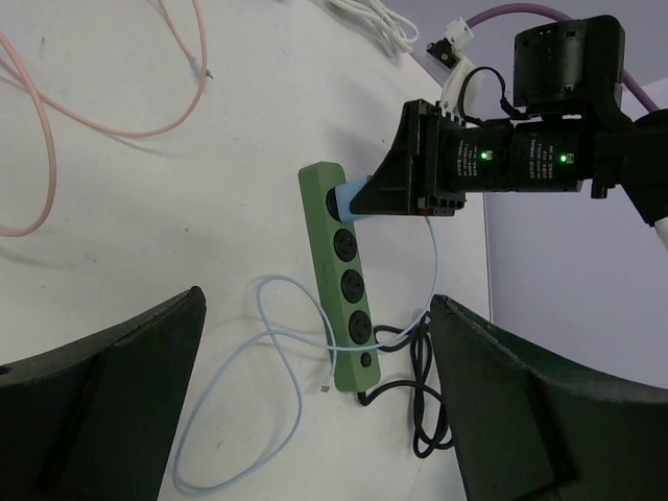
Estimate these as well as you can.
Please tell me the depth of the spot at pixel (x=355, y=109) as seen from the camera. In mm, please. Number only.
546
Need the camera-distance difference: the spot at pixel (x=232, y=347) minus the spot at pixel (x=611, y=384). In mm, please. Number only.
287
Which of the spot at pixel (x=621, y=243) and the spot at pixel (x=44, y=234) is at the front, depth-wise?
spot at pixel (x=44, y=234)
